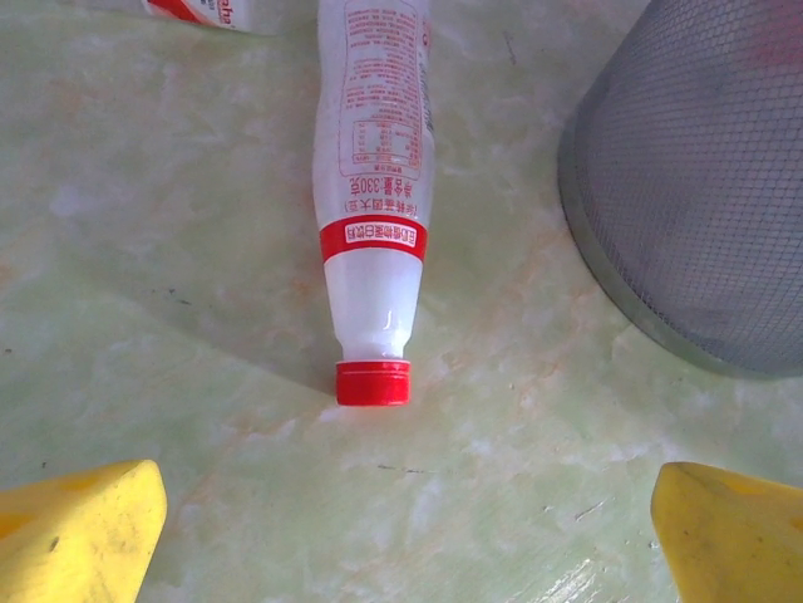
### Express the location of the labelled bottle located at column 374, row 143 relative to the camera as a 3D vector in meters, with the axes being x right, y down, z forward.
[-0.011, -0.064, 0.201]

